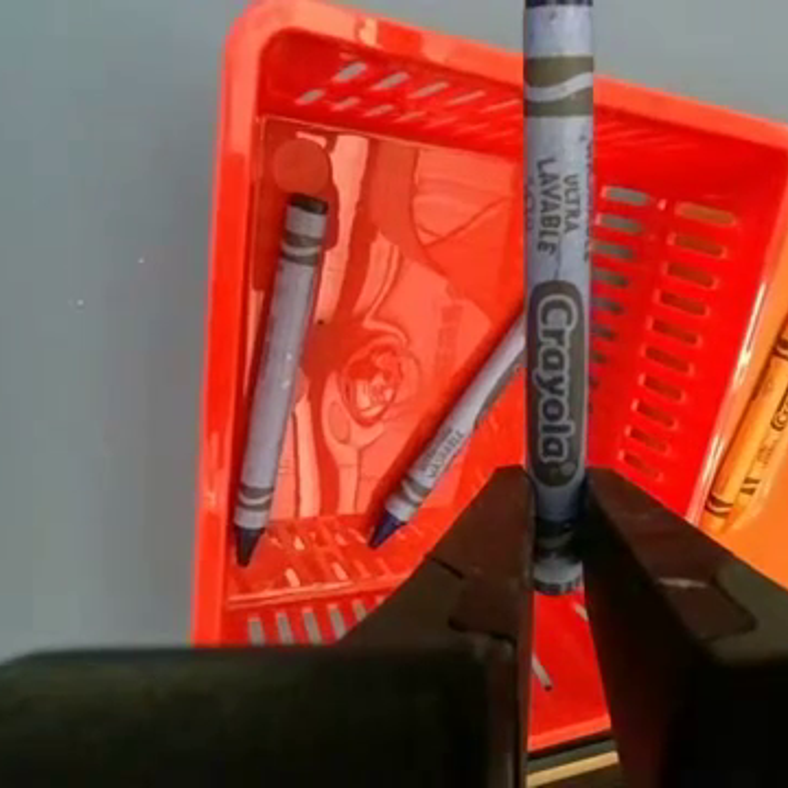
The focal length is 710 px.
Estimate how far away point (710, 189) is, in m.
0.157
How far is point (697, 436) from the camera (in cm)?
16.8
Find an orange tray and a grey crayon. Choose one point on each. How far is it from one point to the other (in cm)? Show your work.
Orange tray: at (368, 90), depth ≈ 12.2 cm
Grey crayon: at (305, 215), depth ≈ 15.0 cm
Difference across the image ≈ 2.3 cm
Depth difference = 15.0 - 12.2 = 2.8 cm
Total distance = √(difference across the image² + depth difference²) = √(2.3² + 2.8²) = 3.6 cm
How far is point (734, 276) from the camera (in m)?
0.157
